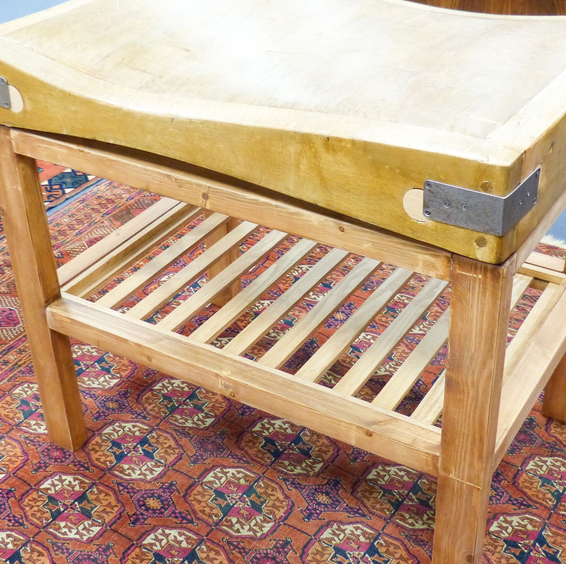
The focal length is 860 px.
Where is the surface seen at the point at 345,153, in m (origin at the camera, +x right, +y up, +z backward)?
(0.07, 0.15, -0.98)

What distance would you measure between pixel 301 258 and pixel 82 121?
2.04 feet

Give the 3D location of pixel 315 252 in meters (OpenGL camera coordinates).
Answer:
(0.08, 0.07, -2.15)

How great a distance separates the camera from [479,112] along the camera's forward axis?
1.00 meters

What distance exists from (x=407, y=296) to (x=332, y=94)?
0.97m

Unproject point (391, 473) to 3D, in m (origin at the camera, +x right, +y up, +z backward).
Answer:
(0.19, -0.34, -1.53)

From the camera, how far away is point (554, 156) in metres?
0.99

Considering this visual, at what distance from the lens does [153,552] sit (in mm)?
1392

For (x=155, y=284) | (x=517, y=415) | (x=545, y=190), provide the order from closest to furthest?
(x=545, y=190) < (x=517, y=415) < (x=155, y=284)

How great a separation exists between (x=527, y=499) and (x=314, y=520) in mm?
369

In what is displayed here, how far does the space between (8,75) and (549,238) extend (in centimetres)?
144

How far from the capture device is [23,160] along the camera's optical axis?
1.31m

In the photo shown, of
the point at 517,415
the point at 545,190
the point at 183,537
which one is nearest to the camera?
the point at 545,190

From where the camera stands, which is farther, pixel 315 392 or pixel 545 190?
pixel 315 392

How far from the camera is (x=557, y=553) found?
136 centimetres

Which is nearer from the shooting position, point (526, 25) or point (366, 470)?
point (526, 25)

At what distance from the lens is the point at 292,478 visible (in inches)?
60.1

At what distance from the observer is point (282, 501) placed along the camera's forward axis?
1.48m

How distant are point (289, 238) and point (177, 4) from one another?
0.78 meters

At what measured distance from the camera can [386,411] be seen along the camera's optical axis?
120 centimetres

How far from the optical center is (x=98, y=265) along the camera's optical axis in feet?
5.17

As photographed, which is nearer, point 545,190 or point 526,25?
point 545,190

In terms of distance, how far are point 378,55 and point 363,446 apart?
544 mm
